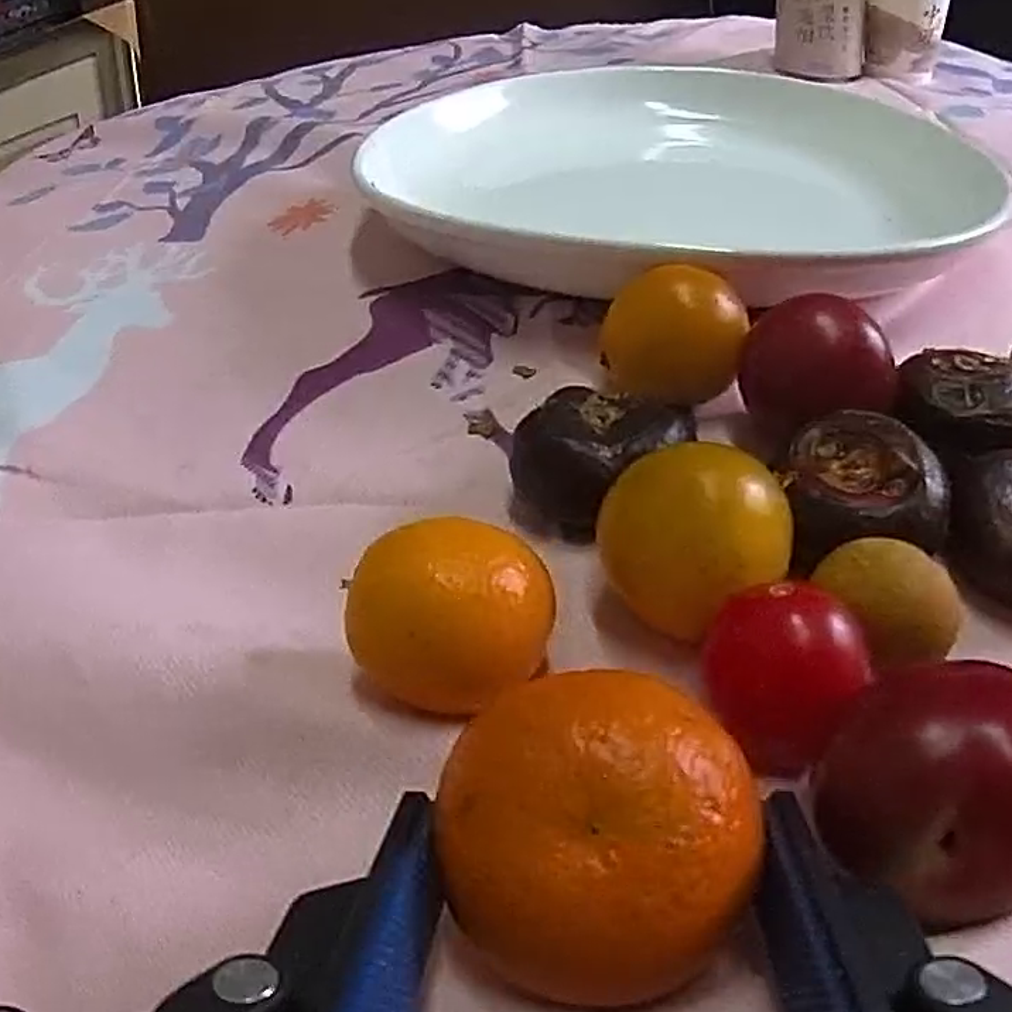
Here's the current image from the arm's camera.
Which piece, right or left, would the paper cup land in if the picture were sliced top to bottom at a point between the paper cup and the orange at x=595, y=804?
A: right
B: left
A

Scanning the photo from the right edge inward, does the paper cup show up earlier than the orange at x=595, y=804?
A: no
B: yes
B

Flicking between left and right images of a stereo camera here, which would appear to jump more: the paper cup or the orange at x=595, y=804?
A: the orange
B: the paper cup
A

